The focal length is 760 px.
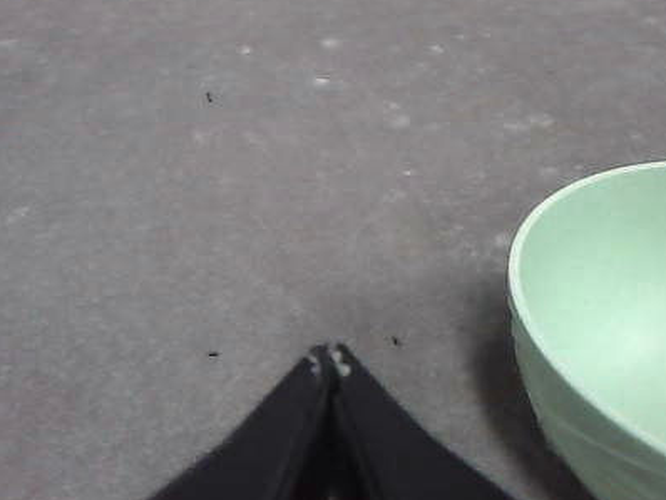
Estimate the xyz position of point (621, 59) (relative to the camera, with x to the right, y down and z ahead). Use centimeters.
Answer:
(20.8, -13.8, 54.5)

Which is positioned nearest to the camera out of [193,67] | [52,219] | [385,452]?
[385,452]

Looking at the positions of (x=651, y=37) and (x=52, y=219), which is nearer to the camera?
(x=52, y=219)

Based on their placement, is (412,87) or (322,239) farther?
(412,87)

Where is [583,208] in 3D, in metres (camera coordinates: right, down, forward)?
(0.087, -0.015, 0.264)

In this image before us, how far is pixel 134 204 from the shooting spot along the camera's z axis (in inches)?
15.73

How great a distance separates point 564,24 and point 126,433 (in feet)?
1.606

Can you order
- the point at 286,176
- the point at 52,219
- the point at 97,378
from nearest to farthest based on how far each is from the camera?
the point at 97,378 < the point at 52,219 < the point at 286,176

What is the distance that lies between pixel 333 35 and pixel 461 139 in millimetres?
199

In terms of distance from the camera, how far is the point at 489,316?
0.322 meters

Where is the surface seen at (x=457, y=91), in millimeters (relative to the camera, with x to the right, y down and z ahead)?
(84, -107, 508)

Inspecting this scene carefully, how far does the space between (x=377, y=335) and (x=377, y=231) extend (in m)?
0.075

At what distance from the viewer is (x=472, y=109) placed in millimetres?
486

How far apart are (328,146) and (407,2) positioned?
0.277 meters

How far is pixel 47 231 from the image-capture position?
0.380 meters

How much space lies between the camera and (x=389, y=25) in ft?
2.027

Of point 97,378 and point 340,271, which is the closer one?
point 97,378

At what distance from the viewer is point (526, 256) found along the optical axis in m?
0.238

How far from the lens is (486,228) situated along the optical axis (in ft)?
1.231

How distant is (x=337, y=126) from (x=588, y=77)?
0.186 meters

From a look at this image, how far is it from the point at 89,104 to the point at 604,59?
363 mm

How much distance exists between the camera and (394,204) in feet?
1.295

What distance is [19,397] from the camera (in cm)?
29.0
